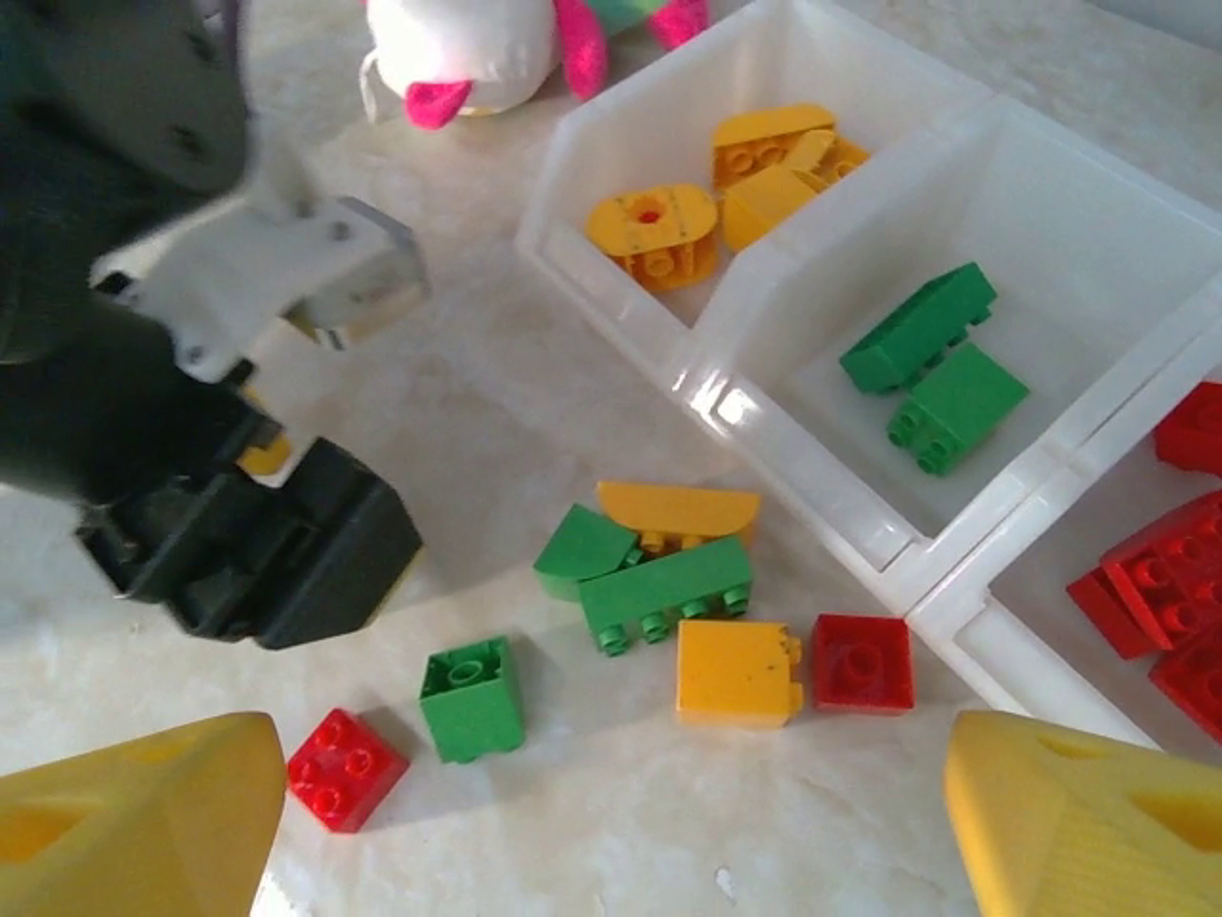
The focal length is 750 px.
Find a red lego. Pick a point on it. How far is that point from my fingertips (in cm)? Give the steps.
Where the fingertips would meet: at (616, 750), depth ≈ 9.3 cm
Red lego: at (346, 768), depth ≈ 26.6 cm
Ahead = object depth - fingertip depth = 26.6 - 9.3 = 17.3 cm
Right of the fingertips ≈ -9.5 cm
Down from the fingertips ≈ 7.2 cm
Straight-line distance = sqrt(ahead^2 + right^2 + down^2) = sqrt(17.3^2 + (-9.5)^2 + 7.2^2) = 21.0 cm
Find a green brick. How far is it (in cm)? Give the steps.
Position in the image: (468, 692)
Edges: (458, 647), (484, 753)
Size in the image = sqrt((484 - 458)^2 + (753 - 647)^2) = 109 px
True size ≈ 4.2 cm
Distance = focal length * true size / size in the image = 750 * 4.2 / 109 = 28.9 cm
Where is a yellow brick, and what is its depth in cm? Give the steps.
Position in the image: (736, 663)
Edges: (679, 672), (793, 677)
Size in the image = sqrt((793 - 679)^2 + (677 - 672)^2) = 114 px
True size ≈ 3.9 cm
Distance = focal length * true size / size in the image = 750 * 3.9 / 114 = 25.7 cm
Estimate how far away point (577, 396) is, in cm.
35.6
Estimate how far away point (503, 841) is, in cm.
27.1
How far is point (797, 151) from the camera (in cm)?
37.0
